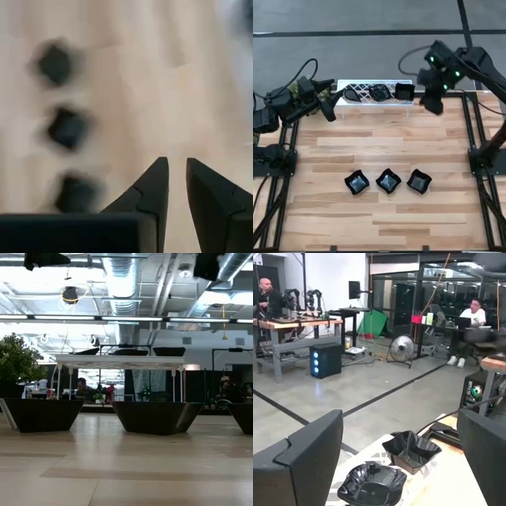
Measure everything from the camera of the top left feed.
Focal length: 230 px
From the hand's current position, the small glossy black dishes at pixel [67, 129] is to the left.
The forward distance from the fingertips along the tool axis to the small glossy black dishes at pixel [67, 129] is 33 cm.
